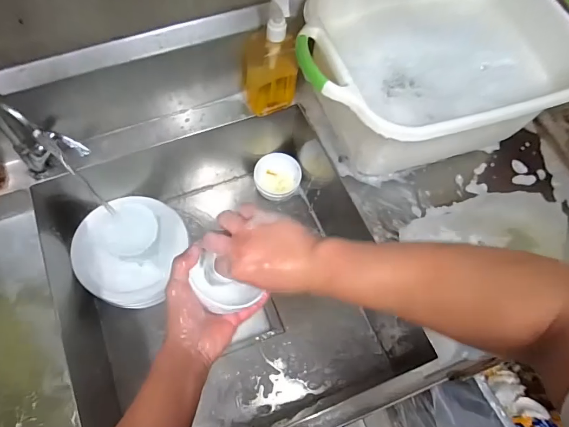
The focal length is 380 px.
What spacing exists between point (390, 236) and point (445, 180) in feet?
0.529

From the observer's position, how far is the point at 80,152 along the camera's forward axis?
26.21 inches

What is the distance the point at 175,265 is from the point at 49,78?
39.4 centimetres

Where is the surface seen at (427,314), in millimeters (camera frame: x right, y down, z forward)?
(127, 92, 342)

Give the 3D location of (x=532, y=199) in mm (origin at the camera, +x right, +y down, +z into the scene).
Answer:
(446, -19, 734)

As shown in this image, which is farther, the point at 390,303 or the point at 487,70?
the point at 487,70

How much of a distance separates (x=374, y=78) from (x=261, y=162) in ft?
1.012

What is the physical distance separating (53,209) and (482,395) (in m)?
0.991

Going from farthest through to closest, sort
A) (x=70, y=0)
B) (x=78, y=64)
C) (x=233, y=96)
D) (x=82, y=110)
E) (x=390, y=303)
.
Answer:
1. (x=233, y=96)
2. (x=82, y=110)
3. (x=78, y=64)
4. (x=70, y=0)
5. (x=390, y=303)

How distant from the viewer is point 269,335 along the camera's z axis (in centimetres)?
78.3

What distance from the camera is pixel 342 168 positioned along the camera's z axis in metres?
0.730

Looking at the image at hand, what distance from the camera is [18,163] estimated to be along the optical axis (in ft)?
2.206

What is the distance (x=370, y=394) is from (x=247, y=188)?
56.3 centimetres

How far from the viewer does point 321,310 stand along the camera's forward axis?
2.614ft

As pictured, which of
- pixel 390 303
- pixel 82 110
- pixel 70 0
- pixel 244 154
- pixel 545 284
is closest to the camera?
pixel 545 284

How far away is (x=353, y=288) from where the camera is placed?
385mm

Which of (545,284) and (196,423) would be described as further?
(196,423)

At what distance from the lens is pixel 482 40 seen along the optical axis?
2.397 ft

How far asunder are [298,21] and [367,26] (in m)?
0.133

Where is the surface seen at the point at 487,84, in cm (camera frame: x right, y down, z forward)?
(35.0, -21.9, 72.0)

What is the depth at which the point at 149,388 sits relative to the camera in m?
0.369

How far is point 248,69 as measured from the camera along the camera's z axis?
704mm

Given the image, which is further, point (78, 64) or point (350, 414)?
point (78, 64)
